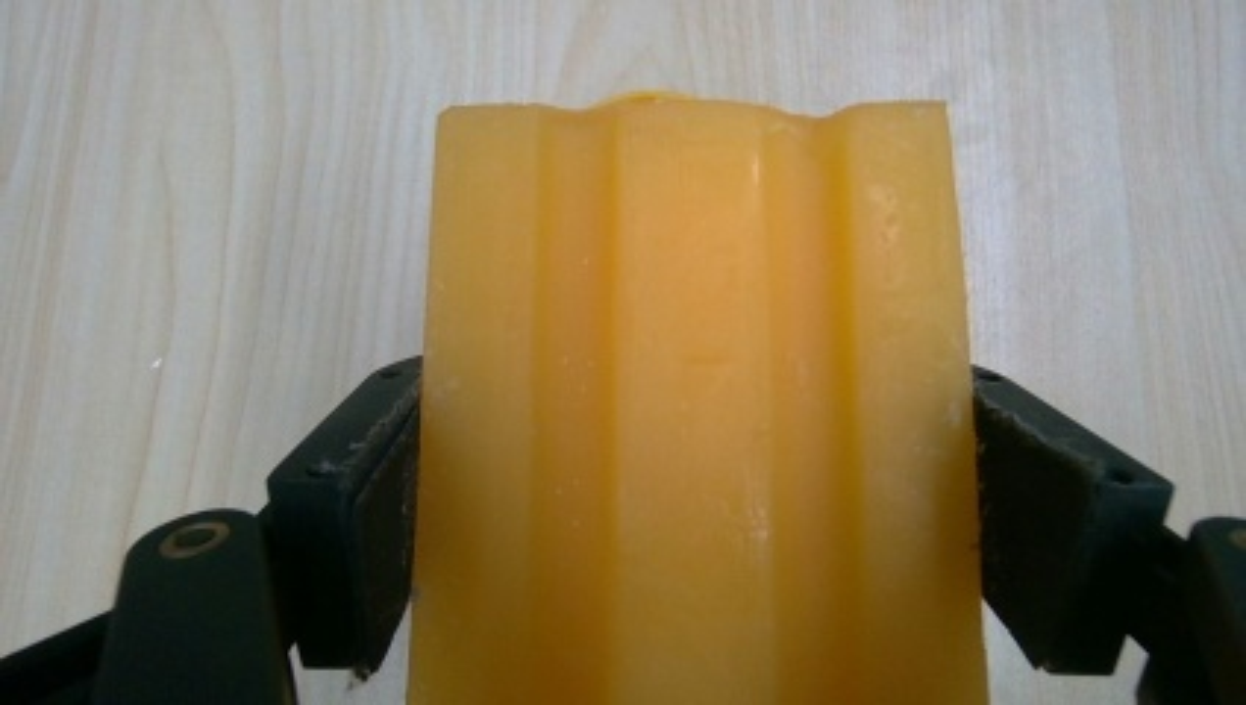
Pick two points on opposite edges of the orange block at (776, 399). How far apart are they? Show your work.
True span ~ 6.6 cm
Opposite edges: (421, 399), (971, 399)
Apparent span = 971 - 421 = 550 px
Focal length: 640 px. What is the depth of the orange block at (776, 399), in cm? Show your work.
Distance = focal length * true span / apparent span = 640 * 6.6 / 550 = 7.7 cm
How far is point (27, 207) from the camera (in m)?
0.184
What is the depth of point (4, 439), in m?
0.175
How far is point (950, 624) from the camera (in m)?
0.073
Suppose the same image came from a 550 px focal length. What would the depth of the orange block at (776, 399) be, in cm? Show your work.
Distance = focal length * true span / apparent span = 550 * 6.6 / 550 = 6.6 cm
